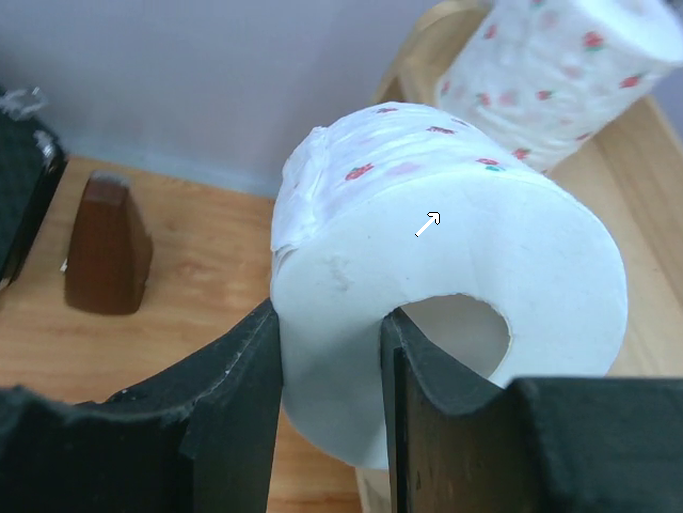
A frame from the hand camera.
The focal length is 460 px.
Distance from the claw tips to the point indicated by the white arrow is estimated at 5.0 cm.
